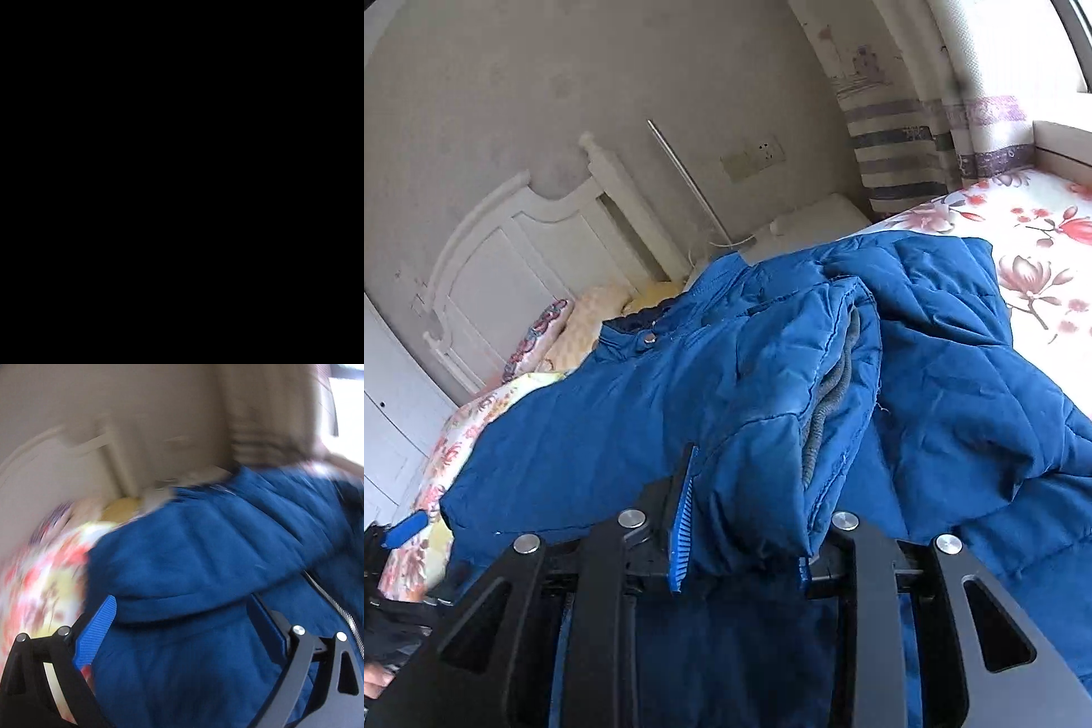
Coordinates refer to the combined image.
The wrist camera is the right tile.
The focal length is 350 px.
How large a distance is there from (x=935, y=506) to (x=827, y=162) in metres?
1.024

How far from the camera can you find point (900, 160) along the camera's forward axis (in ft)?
1.816

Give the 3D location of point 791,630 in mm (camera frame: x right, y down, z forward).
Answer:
(20, 86, 86)

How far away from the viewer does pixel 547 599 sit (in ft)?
0.187

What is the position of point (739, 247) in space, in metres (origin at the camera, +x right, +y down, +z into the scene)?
(0.030, -0.337, 0.958)

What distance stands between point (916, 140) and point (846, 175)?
1.303 ft

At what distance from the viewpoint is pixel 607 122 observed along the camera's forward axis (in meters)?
0.818

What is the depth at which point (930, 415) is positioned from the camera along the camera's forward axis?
10.9cm

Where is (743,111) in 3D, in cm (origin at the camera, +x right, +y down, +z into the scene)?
(3.8, -71.4, 79.0)

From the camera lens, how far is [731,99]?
2.519 ft

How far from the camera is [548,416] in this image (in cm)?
25.4

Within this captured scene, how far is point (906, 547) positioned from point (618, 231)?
114.3cm

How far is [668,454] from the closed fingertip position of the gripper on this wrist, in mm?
38

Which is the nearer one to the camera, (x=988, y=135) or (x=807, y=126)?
(x=988, y=135)

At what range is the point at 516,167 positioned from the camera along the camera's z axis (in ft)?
2.939

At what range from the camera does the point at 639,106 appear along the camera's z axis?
789mm

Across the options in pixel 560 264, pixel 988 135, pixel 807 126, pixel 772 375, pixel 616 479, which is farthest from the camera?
pixel 560 264

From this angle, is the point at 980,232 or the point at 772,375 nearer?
the point at 772,375

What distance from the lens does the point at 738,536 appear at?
0.288 ft

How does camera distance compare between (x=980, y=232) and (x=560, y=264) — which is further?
(x=560, y=264)

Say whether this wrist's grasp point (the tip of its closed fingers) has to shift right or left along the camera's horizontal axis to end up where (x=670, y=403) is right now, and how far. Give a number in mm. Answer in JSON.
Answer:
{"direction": "left", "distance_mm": 34}

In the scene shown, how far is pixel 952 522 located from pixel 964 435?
0.030 m

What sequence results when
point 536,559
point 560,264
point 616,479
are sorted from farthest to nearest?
point 560,264 → point 616,479 → point 536,559

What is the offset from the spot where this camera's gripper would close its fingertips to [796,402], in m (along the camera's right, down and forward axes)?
(0.016, -0.029, -0.028)

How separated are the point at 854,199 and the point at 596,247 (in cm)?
82.1

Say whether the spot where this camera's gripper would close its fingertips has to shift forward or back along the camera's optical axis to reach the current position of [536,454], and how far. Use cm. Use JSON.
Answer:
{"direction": "forward", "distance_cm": 9.5}

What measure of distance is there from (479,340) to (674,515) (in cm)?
174.0
